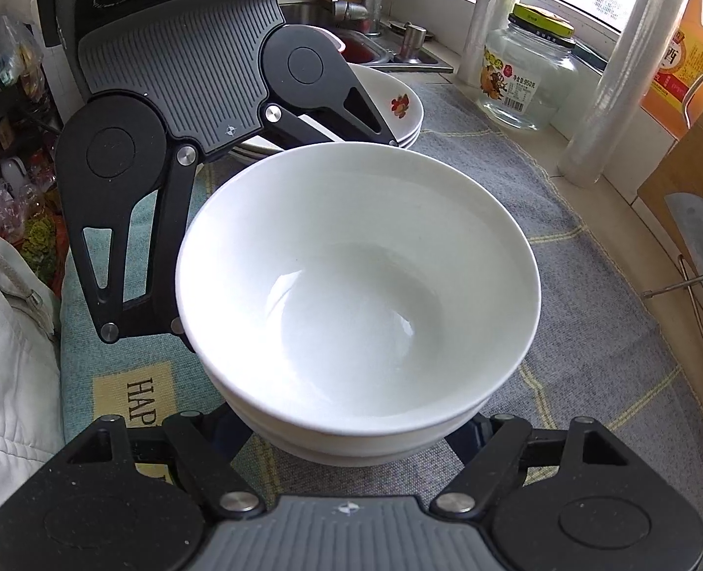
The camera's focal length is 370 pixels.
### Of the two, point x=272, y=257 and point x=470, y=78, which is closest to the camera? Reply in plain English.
In this photo, of point x=272, y=257 and point x=470, y=78, the one closer to the camera is point x=272, y=257.

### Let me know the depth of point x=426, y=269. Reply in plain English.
Point x=426, y=269 sits 13.9 cm from the camera.

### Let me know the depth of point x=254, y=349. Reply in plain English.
In camera coordinates, point x=254, y=349 has a depth of 11.9 cm.

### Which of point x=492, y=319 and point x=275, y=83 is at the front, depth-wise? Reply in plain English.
Comparing point x=492, y=319 with point x=275, y=83, the nearer to the camera is point x=492, y=319.

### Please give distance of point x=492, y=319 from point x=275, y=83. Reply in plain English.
The distance separating point x=492, y=319 and point x=275, y=83 is roughly 12.1 cm.

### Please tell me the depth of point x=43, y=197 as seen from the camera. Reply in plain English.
The range from the camera to point x=43, y=197 is 113.1 cm.

